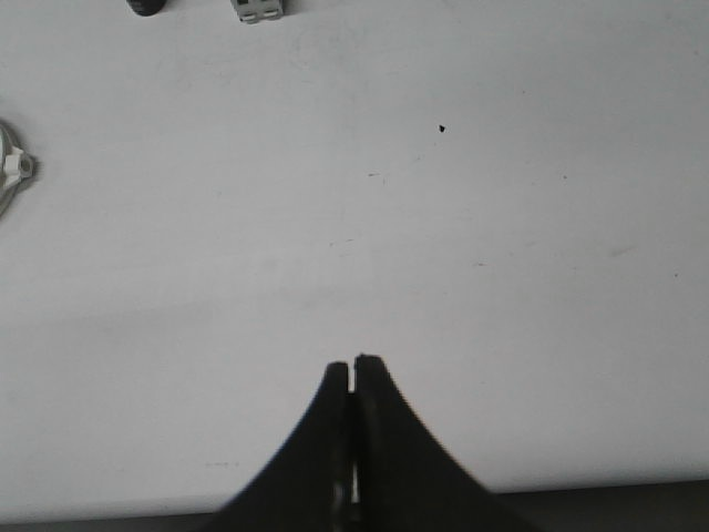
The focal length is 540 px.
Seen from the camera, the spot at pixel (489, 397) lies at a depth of 311 millimeters.
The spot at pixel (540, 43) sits 388 millimeters from the camera.
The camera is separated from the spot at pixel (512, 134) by 366 millimeters.
